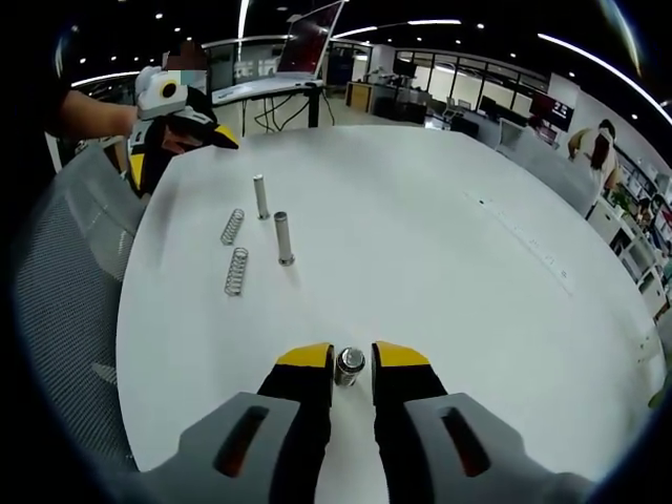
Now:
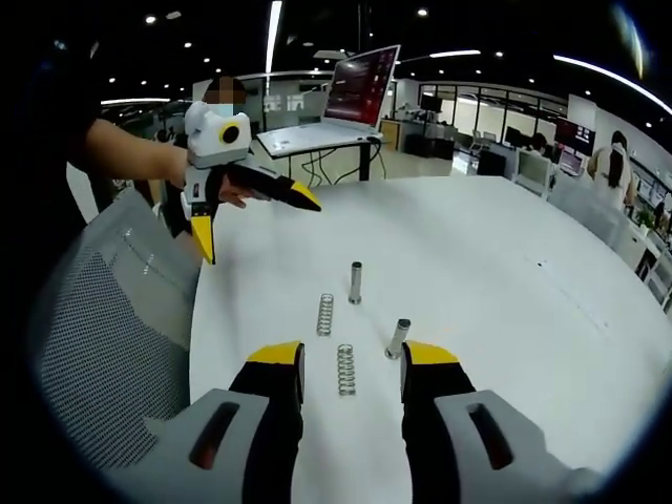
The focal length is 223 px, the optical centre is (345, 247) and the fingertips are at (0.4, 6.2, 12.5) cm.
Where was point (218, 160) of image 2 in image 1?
[159, 112]
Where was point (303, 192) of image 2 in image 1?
[225, 133]
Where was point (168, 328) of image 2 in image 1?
[110, 263]
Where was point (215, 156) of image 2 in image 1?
[157, 109]
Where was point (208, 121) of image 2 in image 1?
[153, 80]
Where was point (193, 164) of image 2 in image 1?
[140, 117]
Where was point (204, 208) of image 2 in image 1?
[141, 148]
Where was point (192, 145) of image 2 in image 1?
[140, 102]
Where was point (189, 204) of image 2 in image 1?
[131, 147]
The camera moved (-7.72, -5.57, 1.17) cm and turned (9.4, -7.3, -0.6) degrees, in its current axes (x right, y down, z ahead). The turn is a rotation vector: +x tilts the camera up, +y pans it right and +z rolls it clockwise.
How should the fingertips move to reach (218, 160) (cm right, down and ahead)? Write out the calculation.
Same point in image 1: (159, 112)
Lens distortion: too large to triangulate
Estimated depth ≈ 21.9 cm
Right of the camera ≈ -15.0 cm
Down from the camera ≈ -10.4 cm
Offset = (right, down, depth) - fingertips = (-15.0, -10.4, 21.9) - (0.4, 6.2, 12.5) = (-15.4, -16.6, 9.4) cm
If I closed now, would that point be between the fingertips? no
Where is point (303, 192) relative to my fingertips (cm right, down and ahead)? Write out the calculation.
Same point in image 1: (225, 133)
Lens distortion: too large to triangulate
Estimated depth ≈ 27.0 cm
Right of the camera ≈ -5.2 cm
Down from the camera ≈ -6.9 cm
Offset = (right, down, depth) - fingertips = (-5.2, -6.9, 27.0) - (0.4, 6.2, 12.5) = (-5.6, -13.1, 14.5) cm
If I closed now, would that point be between the fingertips? no
